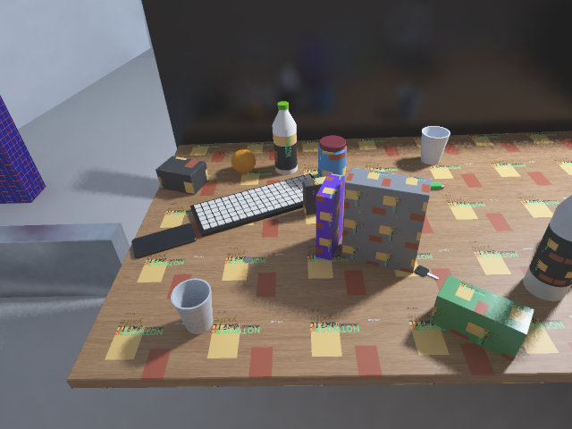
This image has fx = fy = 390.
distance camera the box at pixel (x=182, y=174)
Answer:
Roughly 1087 millimeters from the viewpoint.
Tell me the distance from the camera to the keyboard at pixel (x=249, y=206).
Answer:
About 1036 millimeters from the camera.
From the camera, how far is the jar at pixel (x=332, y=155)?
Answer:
It's roughly 1064 millimeters from the lens.
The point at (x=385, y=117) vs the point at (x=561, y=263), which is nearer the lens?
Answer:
The point at (x=561, y=263) is the nearer one.
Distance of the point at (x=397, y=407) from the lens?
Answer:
Roughly 1393 millimeters from the viewpoint.
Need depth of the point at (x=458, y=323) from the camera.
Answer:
It's about 702 millimeters away.
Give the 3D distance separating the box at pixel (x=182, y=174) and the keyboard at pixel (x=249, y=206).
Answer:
215 millimeters
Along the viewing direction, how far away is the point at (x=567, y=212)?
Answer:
Looks like 676 millimeters.
